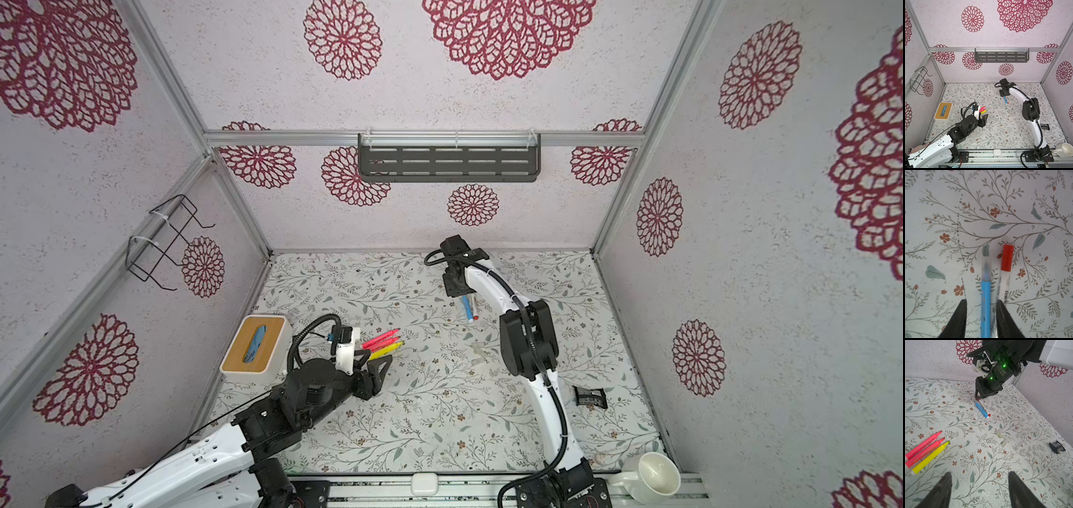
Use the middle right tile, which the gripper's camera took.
Question: What distance lies between the blue pen at (985, 301) and the tips of the gripper?
Answer: I'd put it at 5.2 cm.

Question: What distance lies between the white pen at (1004, 285) and the tips of the gripper?
Answer: I'd put it at 6.0 cm.

